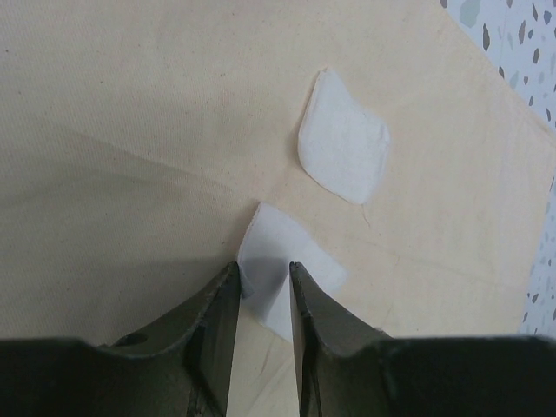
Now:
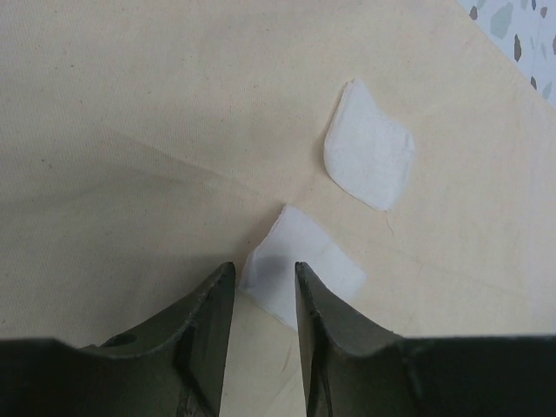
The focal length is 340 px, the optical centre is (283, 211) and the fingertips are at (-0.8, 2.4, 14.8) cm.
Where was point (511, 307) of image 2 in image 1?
[484, 293]
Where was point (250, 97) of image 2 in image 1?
[217, 87]
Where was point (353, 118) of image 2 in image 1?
[326, 109]
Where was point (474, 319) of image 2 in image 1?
[450, 307]
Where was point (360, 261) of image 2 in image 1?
[339, 256]
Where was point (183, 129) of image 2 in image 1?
[143, 123]
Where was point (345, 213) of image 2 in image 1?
[322, 208]
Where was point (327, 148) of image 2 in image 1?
[301, 140]
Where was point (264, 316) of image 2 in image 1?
[245, 318]
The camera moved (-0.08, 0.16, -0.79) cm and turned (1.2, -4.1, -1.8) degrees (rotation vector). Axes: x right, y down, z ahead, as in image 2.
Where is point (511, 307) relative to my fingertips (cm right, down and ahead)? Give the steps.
Match in image 1: (484, 293)
Lens distortion: small
Without the rotation = (484, 293) rotated by (-1.2, 4.1, 1.8) degrees = (517, 312)
Parallax in x = 517 - 511 = 6 px, too small to triangulate
Depth by eye ≈ 29.0 cm
Right of the camera ≈ 19.7 cm
Down from the camera ≈ 8.3 cm
Offset = (right, down, depth) - fingertips = (19.7, 8.3, 29.0) - (-0.8, 2.4, 14.8) = (20.5, 5.9, 14.2) cm
Is that point where the fingertips would close? no
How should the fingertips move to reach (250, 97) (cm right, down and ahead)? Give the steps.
Match in image 1: (217, 87)
Lens distortion: small
Without the rotation = (217, 87) rotated by (-1.2, 4.1, 1.8) degrees = (246, 95)
Parallax in x = 246 - 250 = -4 px, too small to triangulate
Depth by eye ≈ 14.1 cm
Right of the camera = (x - centre x) · depth / focal length = (250 - 283) · 14.1 / 340 = -1.4 cm
Down from the camera = (y - centre y) · depth / focal length = (97 - 211) · 14.1 / 340 = -4.7 cm
Offset = (right, down, depth) - fingertips = (-1.4, -4.7, 14.1) - (-0.8, 2.4, 14.8) = (-0.6, -7.1, -0.7) cm
Is that point where the fingertips would close? no
